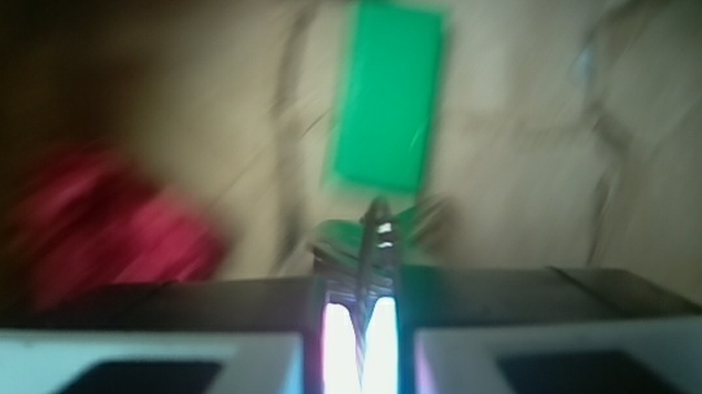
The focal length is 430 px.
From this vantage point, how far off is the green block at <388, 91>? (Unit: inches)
5.3 inches

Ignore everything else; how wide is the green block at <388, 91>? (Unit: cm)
3.0 centimeters

